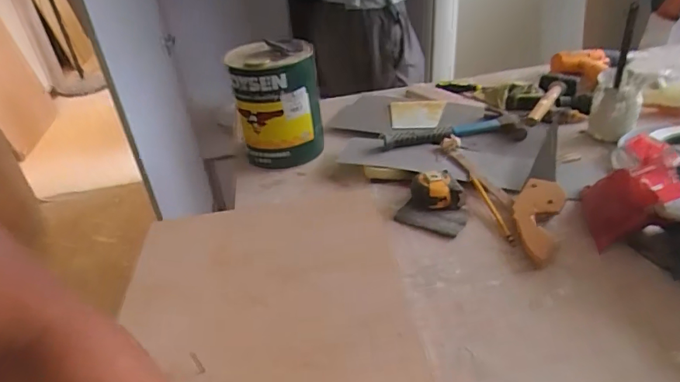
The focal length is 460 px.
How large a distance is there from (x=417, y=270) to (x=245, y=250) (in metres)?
0.250

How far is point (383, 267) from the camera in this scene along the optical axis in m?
0.633

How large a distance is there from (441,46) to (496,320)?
1460 mm

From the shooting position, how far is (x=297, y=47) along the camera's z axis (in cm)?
83.6

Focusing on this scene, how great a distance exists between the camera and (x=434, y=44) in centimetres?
173.1

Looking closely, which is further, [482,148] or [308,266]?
[482,148]

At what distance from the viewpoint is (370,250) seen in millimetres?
665

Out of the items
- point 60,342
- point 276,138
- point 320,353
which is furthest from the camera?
point 276,138

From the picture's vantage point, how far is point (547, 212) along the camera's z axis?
67.0 centimetres

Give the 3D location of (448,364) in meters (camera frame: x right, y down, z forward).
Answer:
(0.120, 0.193, 0.511)

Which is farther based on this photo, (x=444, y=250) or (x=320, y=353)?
(x=444, y=250)

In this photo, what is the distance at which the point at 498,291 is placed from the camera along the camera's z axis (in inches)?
23.29

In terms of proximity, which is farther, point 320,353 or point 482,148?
point 482,148

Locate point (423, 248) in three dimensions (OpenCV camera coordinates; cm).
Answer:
(12.0, 8.3, 66.4)

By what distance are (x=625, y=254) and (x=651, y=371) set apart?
18.9 cm

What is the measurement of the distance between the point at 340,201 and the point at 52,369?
0.552 meters

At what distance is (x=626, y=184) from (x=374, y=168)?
1.248 feet

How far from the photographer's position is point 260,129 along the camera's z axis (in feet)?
2.773

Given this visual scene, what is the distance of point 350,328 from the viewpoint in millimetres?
536

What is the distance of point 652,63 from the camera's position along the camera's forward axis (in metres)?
1.083

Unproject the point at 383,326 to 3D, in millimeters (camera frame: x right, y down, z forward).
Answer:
(51, 158, 538)

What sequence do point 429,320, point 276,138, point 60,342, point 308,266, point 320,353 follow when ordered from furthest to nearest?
point 276,138
point 308,266
point 429,320
point 320,353
point 60,342

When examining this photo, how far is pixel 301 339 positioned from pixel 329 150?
458 millimetres
